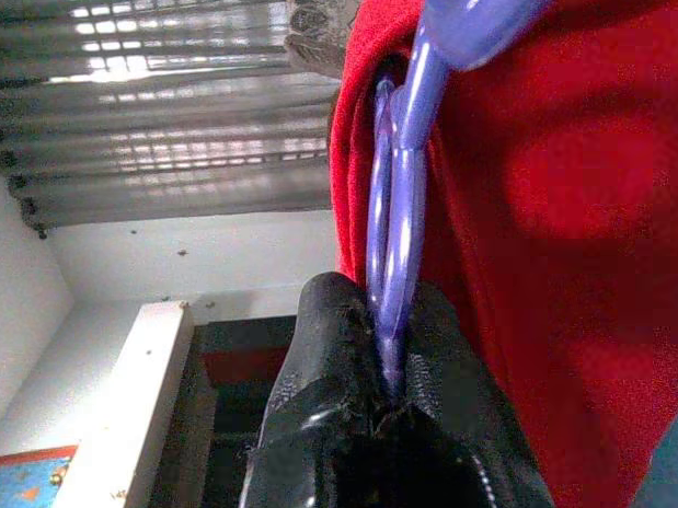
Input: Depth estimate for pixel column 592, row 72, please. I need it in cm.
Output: 9.4 cm
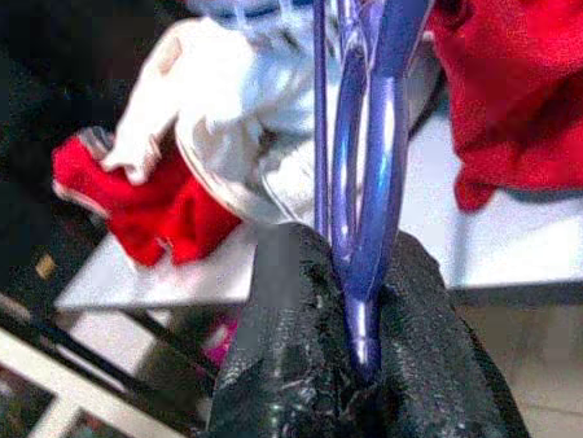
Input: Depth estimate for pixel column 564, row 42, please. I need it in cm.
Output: 22.1 cm
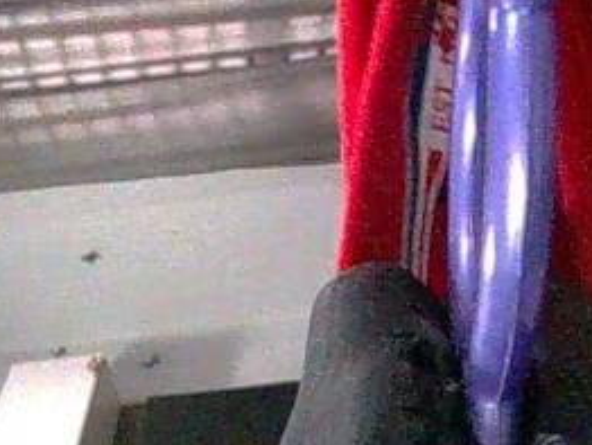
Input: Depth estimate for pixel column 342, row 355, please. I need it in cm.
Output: 7.2 cm
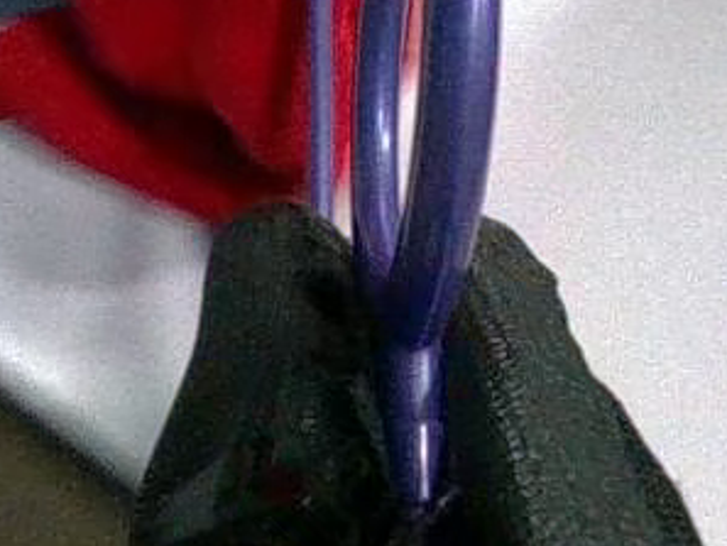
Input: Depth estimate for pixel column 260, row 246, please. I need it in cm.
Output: 7.9 cm
